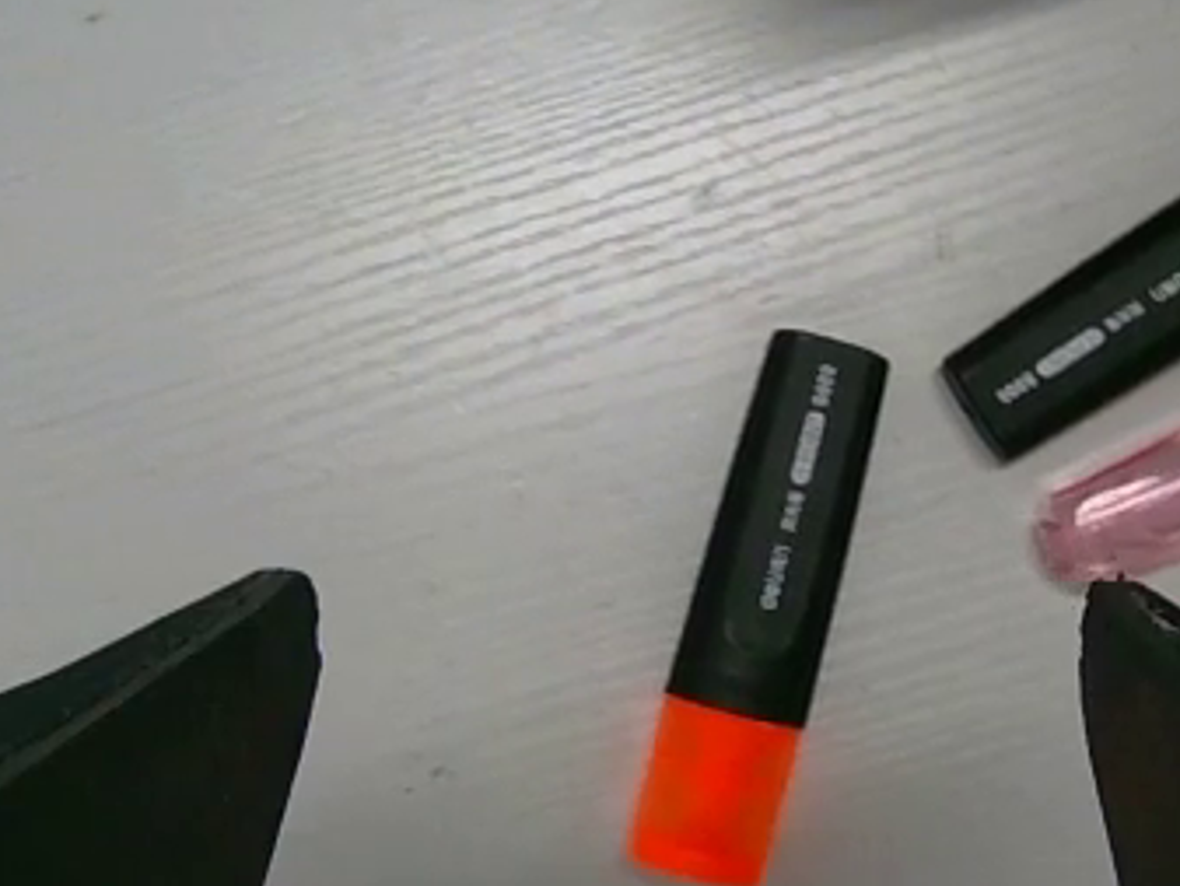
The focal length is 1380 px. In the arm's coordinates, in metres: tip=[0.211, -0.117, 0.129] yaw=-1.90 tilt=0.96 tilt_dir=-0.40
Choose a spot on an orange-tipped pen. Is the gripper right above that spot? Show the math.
Orange-tipped pen: at (761, 618)
Where the gripper would land: (654, 582)
Gap right in the image ≈ 0.019 m
Gap up in the image ≈ -0.006 m
Image right, in the arm's axes = (cos(yaw), sin(yaw)) = (cos(-1.90), sin(-1.90)) = (-0.323, -0.946)
Image up, in the arm's axes = (-sin(yaw), cos(yaw)) = (0.946, -0.323)
Move = gap right × image right + gap up × image up = 0.019 × (-0.323, -0.946) + (-0.006) × (0.946, -0.323) = (-0.012, -0.016) m
New position = tip + move = (0.211, -0.117) + (-0.012, -0.016) = (0.199, -0.133) m
Length of the move = √((-0.012)² + (-0.016)²) = 0.02000 m
Lined up (within 0.02 m)? 0.02000 ≥ 0.02, so no
